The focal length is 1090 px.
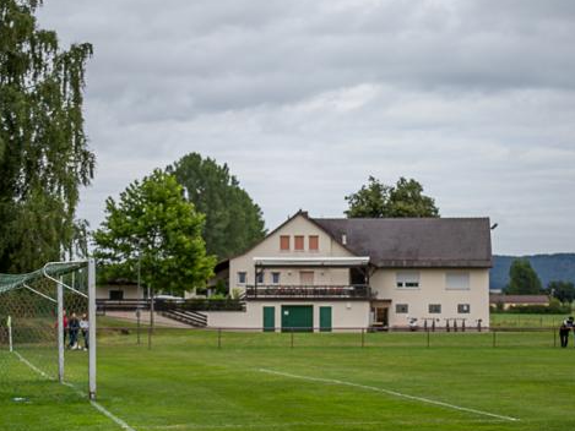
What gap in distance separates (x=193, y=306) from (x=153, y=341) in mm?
19627

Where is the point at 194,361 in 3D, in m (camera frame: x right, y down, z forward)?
(-3.27, 5.14, 38.34)

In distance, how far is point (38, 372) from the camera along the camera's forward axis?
30282 mm

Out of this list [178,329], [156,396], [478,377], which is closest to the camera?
[156,396]

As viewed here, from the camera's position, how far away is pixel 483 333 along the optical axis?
6735 centimetres

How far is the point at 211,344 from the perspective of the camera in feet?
181

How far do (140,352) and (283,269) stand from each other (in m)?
32.1

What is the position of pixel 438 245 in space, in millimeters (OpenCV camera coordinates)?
(11020, 2195, 79631)

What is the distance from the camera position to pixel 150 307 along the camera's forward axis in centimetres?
7734

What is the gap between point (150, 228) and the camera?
7711 cm

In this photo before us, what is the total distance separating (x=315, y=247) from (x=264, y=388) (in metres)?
54.5

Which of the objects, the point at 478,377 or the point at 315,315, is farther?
the point at 315,315

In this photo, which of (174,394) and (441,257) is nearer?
(174,394)

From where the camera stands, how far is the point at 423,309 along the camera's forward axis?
78007mm

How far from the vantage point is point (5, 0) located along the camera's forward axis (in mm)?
54433

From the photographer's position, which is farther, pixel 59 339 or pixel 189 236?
pixel 189 236

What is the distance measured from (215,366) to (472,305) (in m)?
45.6

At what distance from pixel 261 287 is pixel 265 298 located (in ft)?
4.08

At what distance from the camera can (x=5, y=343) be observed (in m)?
34.6

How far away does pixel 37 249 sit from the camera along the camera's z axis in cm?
5075

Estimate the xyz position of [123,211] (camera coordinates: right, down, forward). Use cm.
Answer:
(-1174, -31, 7813)

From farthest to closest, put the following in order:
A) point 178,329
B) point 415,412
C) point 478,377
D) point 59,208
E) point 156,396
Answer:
point 178,329, point 59,208, point 478,377, point 156,396, point 415,412

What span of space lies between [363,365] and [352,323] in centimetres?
3835
